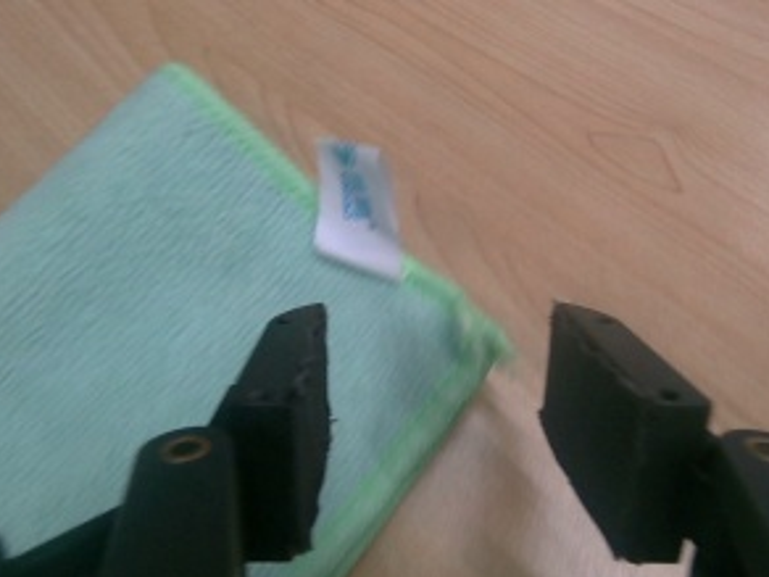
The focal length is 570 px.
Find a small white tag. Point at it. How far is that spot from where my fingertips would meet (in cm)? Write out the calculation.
Where the fingertips would meet: at (434, 349), depth ≈ 11.2 cm
Small white tag: at (356, 225), depth ≈ 15.8 cm
Forward = object depth − fingertip depth = 15.8 − 11.2 = 4.6 cm
Right of the fingertips ≈ -1.8 cm
Down from the fingertips ≈ -3.1 cm
Total distance = √(forward² + right² + down²) = √(4.6² + (-1.8)² + (-3.1)²) = 5.8 cm
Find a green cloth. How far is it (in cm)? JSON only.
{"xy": [67, 349], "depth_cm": 14.7}
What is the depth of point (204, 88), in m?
0.184
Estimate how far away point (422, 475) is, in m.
0.131
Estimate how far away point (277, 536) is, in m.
0.076
